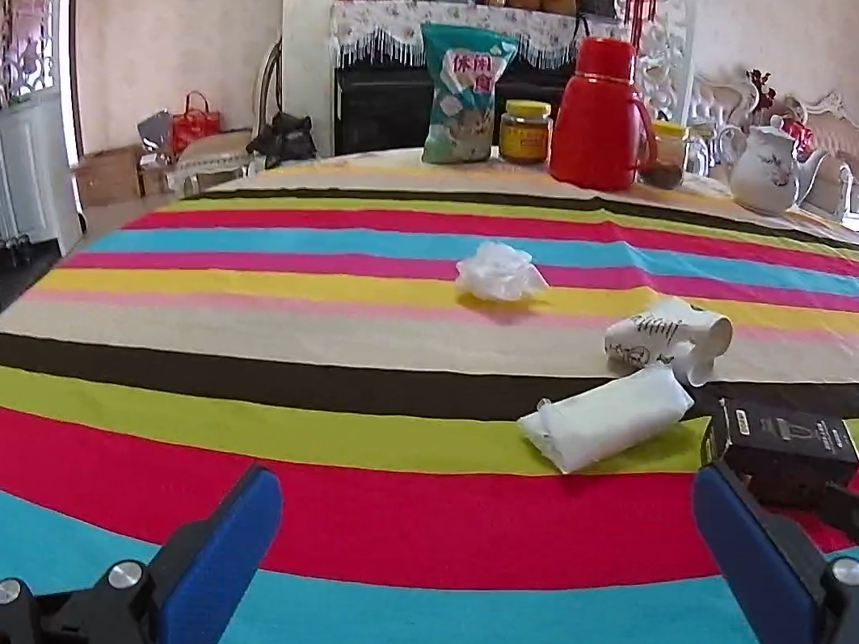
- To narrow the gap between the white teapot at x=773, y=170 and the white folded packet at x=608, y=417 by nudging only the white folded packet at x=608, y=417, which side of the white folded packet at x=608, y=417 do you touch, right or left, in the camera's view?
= left
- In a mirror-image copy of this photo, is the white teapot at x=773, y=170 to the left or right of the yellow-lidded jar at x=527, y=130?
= left
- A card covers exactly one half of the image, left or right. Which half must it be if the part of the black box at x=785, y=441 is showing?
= left
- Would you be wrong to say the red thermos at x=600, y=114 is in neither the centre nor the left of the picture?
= no
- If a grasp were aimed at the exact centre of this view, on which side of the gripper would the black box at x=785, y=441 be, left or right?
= right
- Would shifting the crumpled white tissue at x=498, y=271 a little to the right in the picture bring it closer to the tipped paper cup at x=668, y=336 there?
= yes
